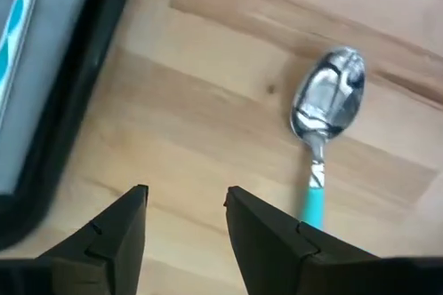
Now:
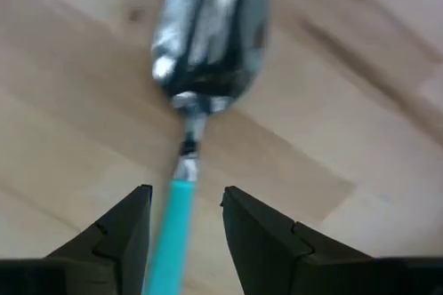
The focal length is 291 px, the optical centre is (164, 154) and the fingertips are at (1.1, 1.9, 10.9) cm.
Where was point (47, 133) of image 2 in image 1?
[215, 172]
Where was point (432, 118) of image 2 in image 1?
out of view
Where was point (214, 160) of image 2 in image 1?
[334, 172]
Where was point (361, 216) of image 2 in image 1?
out of view
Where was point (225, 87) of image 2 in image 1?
[340, 124]
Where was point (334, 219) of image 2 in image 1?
[426, 199]
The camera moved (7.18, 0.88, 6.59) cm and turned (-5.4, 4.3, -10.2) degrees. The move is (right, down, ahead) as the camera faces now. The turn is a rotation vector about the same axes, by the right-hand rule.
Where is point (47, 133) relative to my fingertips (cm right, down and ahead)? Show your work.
Same point in image 1: (215, 172)
Lens distortion: small
Corrected for the turn = (215, 172) rotated by (5.4, -4.3, 10.2) degrees = (191, 151)
Parallax in x = 191 − 47 = 144 px
Pixels from centre = 191 − 164 = 27 px
Depth = (focal length × move right − pixels from centre × move ahead) ÷ parallax = (291 × 7.18 − 27 × 6.59) ÷ 144 = (2089.38 − 177.93) ÷ 144 = 1911.45 ÷ 144 = 13.3 cm
Right of the camera = (x − centre x) × depth ÷ focal length = (47 − 164) × 13.3 ÷ 291 = -5.3 cm
Down from the camera = (y − centre y) × depth ÷ focal length = (133 − 154) × 13.3 ÷ 291 = -1.0 cm
Offset = (right, down, depth) − fingertips = (-5.3, -1.0, 13.3) − (1.1, 1.9, 10.9) = (-6.4, -2.9, 2.4) cm
Between the fingers? no
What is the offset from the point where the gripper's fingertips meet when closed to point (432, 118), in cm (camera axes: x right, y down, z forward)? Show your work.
Same point in image 1: out of view, so can't triangulate
Depth by eye ≈ 12.1 cm
Right of the camera ≈ 11.3 cm
Down from the camera ≈ -1.5 cm
Offset = (right, down, depth) − fingertips = (11.3, -1.5, 12.1) − (1.1, 1.9, 10.9) = (10.2, -3.4, 1.2) cm
Between the fingers? no
